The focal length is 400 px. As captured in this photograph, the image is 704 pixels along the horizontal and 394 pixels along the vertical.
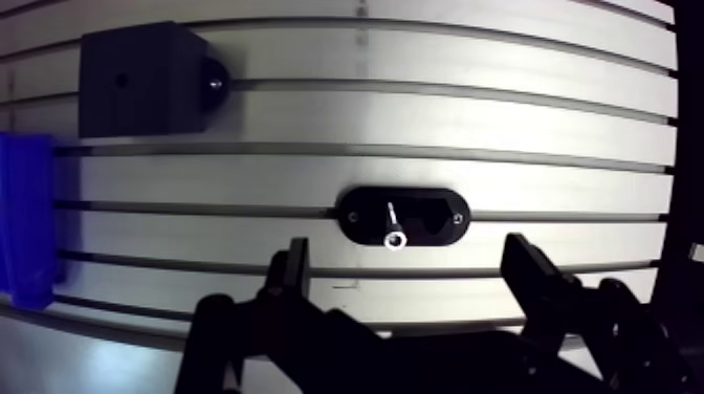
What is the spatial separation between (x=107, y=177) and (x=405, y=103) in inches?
10.26

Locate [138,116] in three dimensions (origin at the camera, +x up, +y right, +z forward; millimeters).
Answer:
(54, -127, 233)

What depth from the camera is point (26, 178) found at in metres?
0.27

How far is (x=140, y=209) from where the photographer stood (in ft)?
1.06

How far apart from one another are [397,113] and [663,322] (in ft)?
1.27

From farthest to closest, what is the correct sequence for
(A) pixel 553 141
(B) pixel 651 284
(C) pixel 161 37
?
1. (B) pixel 651 284
2. (A) pixel 553 141
3. (C) pixel 161 37

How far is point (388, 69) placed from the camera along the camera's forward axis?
0.964ft

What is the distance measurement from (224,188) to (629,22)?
1.320 feet

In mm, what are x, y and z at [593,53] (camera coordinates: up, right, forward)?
(134, 233, 293)

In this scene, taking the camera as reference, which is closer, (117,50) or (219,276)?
(117,50)

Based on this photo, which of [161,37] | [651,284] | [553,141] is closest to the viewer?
[161,37]

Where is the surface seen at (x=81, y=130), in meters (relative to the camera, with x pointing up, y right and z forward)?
(0.049, -0.177, 0.234)

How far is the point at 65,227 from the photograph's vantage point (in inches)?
12.64

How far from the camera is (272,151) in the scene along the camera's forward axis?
313mm

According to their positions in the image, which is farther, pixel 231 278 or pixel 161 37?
pixel 231 278

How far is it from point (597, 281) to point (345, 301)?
0.25m

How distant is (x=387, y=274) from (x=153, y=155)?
219 mm

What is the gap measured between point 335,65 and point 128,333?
311 millimetres

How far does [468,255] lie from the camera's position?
0.32m

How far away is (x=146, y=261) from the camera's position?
332 millimetres

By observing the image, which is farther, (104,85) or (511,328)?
(511,328)

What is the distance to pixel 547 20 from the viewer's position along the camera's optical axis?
0.28m

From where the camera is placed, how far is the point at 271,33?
289 millimetres
